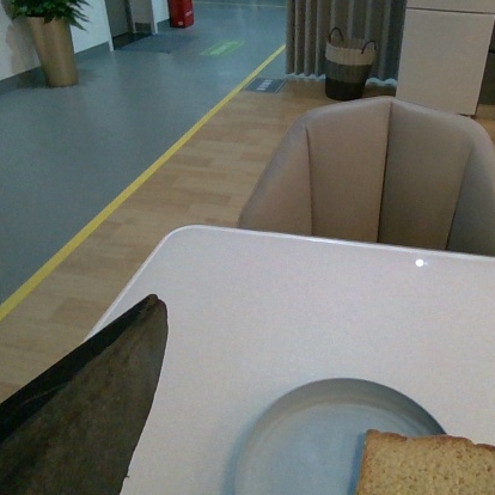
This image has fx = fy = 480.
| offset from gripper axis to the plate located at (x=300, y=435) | left by 25 mm, down by 351 mm |
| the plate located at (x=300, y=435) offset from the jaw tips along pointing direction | 218 mm |
